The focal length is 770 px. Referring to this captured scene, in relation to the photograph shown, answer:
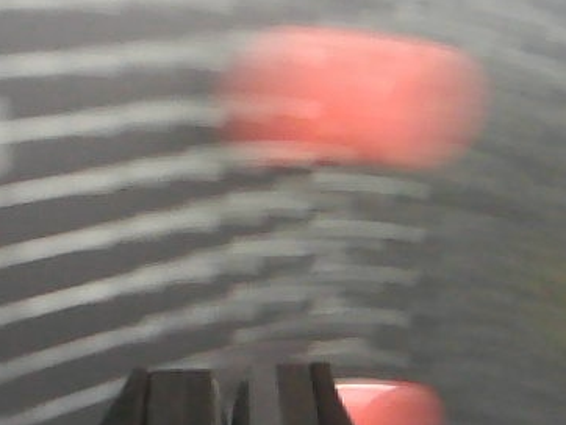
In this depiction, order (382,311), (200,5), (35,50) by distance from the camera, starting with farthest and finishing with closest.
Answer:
(382,311) → (200,5) → (35,50)

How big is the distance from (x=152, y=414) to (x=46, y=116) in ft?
0.414

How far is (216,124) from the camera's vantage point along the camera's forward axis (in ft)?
0.737

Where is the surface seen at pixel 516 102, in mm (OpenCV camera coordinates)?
(91, -43, 312)

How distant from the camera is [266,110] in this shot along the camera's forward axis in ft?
0.736

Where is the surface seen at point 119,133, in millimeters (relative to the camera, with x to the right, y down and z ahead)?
(-46, -22, 212)

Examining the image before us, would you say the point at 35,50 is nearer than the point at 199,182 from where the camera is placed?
Yes

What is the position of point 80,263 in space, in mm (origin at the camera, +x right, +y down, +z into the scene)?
(-57, 14, 213)

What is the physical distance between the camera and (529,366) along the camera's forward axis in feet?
1.174

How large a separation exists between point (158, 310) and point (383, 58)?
0.348ft

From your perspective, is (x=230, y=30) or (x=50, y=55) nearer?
(x=50, y=55)

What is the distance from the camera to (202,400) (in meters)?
0.098

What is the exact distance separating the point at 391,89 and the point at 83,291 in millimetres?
108

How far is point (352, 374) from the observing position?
29.3cm

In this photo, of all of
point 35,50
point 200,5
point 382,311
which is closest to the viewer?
point 35,50

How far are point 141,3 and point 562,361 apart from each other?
0.874 ft

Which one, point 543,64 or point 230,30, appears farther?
point 543,64

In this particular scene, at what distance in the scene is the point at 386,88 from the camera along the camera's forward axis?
0.227 m

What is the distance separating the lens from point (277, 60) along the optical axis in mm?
230

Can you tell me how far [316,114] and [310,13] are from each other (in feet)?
0.145

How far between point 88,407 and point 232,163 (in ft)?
0.277

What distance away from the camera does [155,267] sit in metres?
0.228

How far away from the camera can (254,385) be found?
0.330 ft
